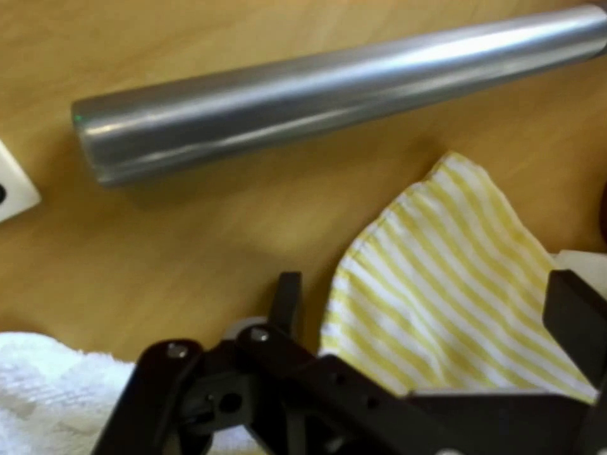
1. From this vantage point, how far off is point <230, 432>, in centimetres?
14.8
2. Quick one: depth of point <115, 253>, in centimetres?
13.5
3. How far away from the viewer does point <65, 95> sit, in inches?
4.7
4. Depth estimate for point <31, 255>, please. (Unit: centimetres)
12.7
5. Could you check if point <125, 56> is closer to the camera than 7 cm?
Nope
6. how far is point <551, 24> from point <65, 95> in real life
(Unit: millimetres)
135
